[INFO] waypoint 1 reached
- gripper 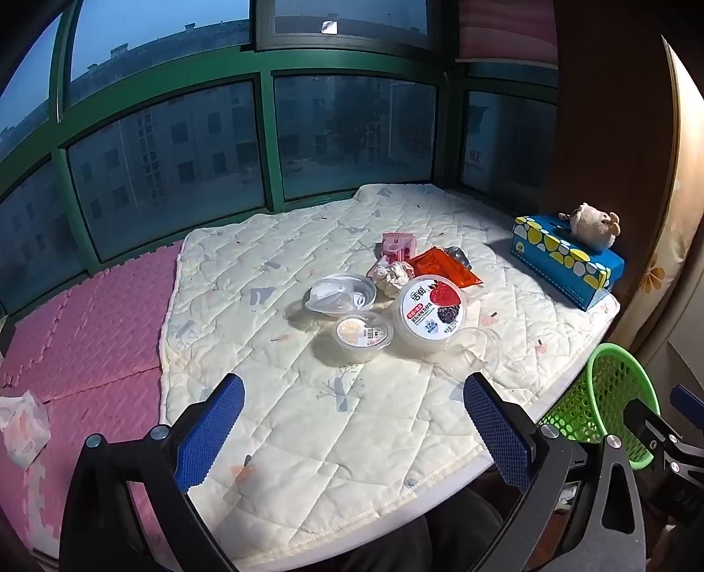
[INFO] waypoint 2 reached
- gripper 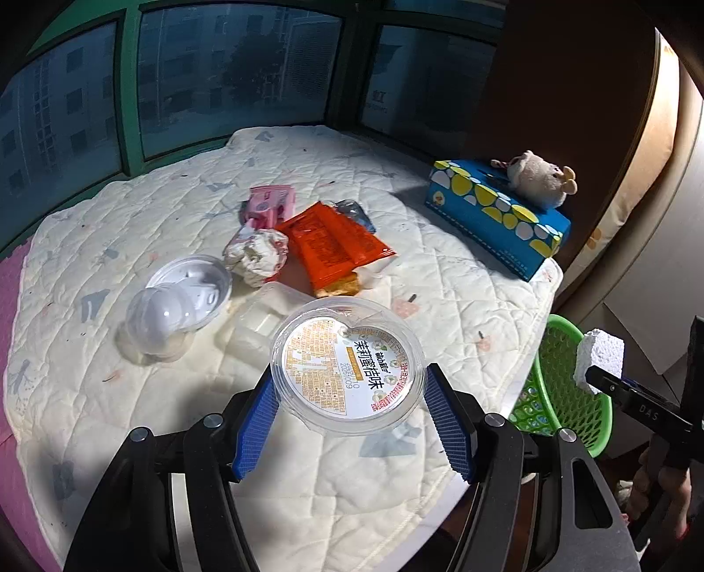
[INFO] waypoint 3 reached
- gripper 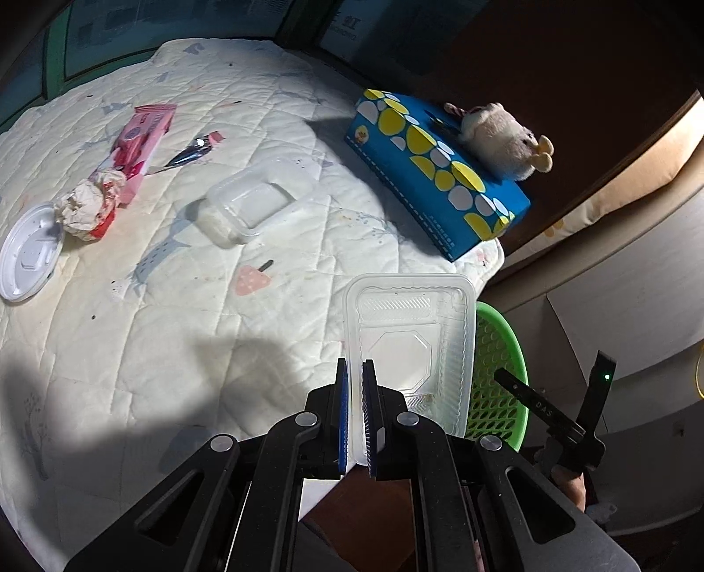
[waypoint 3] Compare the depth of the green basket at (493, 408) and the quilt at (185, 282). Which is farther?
The green basket

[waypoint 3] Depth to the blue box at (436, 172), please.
About 24.5 cm

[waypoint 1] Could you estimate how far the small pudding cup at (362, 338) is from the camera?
About 30.1 cm

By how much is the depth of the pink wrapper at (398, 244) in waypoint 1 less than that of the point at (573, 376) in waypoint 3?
11.4 cm

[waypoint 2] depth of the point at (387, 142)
About 69.2 cm

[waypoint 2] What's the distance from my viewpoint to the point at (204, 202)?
About 35.0 cm

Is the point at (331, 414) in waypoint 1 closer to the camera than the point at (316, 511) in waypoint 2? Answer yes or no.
No

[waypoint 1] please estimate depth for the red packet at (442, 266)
About 39.3 cm

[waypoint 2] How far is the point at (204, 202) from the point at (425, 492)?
About 44.4 cm

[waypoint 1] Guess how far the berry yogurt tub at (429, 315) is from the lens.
About 30.7 cm

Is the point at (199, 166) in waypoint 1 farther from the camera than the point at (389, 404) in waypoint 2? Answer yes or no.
Yes

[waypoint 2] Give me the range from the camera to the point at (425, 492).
About 15.5 cm

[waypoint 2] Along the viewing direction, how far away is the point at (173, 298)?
About 17.5 cm

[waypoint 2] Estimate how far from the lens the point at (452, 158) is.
About 61.8 cm

